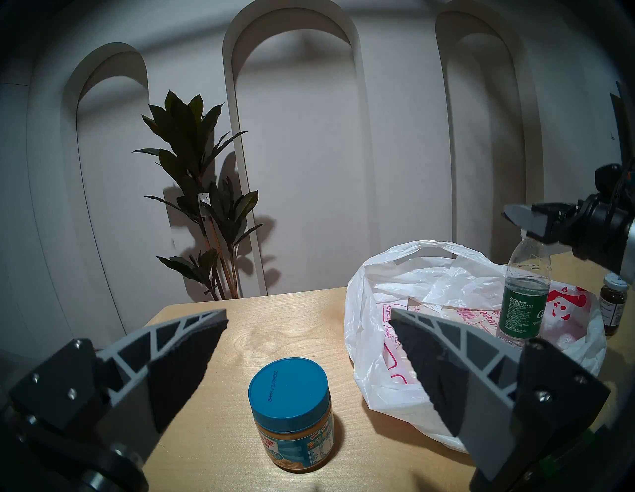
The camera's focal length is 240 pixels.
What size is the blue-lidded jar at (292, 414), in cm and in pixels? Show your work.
Physical size ~ 10.8 cm
Edge pixels: (282, 359), (303, 470)
Size in the image = sqrt((303 - 282)**2 + (470 - 359)**2) = 113 px
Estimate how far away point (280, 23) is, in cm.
135.9
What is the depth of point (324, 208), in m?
1.650
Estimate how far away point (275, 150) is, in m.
1.557
